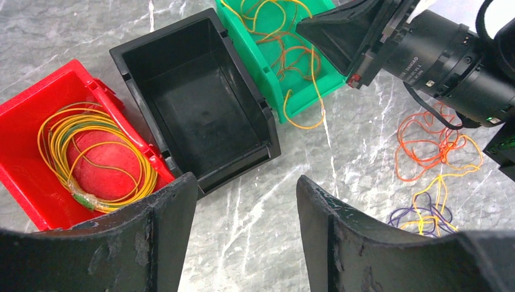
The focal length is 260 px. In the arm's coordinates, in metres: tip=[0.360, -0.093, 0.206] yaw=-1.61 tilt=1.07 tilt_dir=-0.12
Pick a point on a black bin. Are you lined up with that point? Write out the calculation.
Black bin: pixel (204, 109)
Spot straight below the gripper: (230, 187)
Error right in the image ~ -0.036 m
Error up in the image ~ 0.103 m
Image right, in the arm's axes = (cos(yaw), sin(yaw)) = (cos(-1.61), sin(-1.61)) = (-0.039, -0.999)
Image up, in the arm's axes = (-sin(yaw), cos(yaw)) = (0.999, -0.039)
Move = error right * image right + error up * image up = -0.036 * (-0.039, -0.999) + 0.103 * (0.999, -0.039) = (0.104, 0.032) m
Target = tip + move = (0.360, -0.093) + (0.104, 0.032) = (0.464, -0.061) m
Length of the move = sqrt(0.104**2 + 0.032**2) = 0.109 m
Lined up (within 0.02 m)? 0.109 >= 0.02, so no
